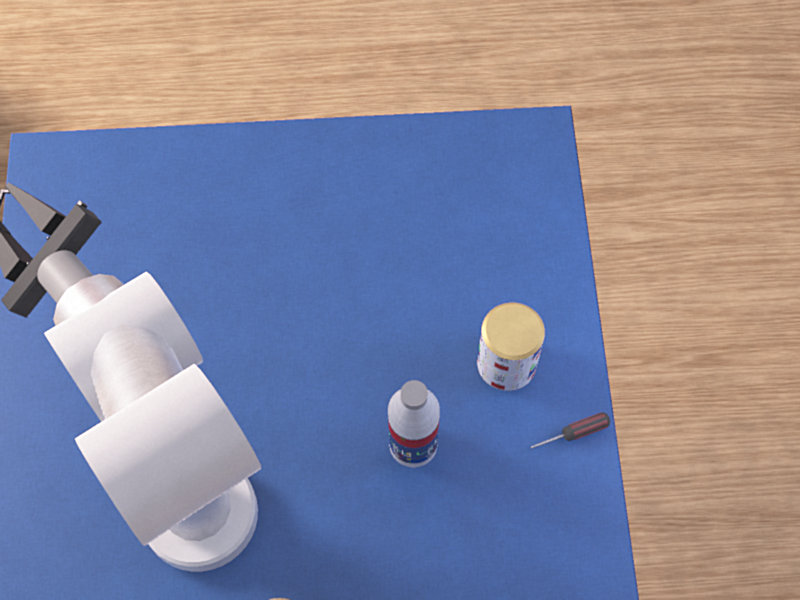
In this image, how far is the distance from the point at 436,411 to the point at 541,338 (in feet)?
0.528

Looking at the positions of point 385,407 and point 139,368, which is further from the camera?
point 385,407

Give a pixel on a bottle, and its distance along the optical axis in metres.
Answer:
(413, 424), 1.349 metres

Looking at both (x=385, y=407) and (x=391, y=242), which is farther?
(x=391, y=242)

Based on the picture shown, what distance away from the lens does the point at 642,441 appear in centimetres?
241.7

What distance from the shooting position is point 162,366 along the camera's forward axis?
1.060 m

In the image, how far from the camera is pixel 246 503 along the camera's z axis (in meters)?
1.418

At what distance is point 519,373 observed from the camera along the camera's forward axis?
145.8 cm

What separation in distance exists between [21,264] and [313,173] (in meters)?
0.491

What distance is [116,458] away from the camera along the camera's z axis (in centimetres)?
94.3

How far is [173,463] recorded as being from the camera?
0.948 metres

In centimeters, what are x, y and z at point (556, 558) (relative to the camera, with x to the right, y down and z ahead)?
(18.4, 30.4, 142.4)

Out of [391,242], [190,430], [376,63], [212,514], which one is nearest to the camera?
[190,430]

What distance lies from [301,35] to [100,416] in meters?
1.851

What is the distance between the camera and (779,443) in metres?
2.414

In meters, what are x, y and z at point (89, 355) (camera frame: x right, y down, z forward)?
(-0.287, 0.051, 1.120)

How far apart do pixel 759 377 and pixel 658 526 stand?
0.387 meters

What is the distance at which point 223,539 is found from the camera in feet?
4.595
